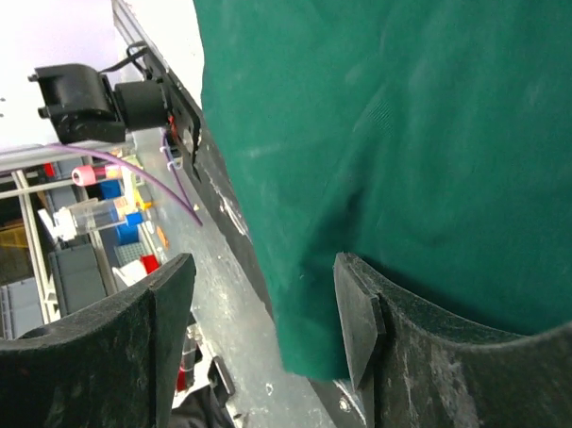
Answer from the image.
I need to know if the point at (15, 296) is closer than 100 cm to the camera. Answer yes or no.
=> No
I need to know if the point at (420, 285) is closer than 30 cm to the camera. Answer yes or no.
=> Yes
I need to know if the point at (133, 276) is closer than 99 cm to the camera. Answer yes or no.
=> No
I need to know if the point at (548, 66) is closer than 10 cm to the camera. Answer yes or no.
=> Yes
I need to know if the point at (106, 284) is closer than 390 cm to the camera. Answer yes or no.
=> Yes
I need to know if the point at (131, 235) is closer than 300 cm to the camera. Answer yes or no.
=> Yes
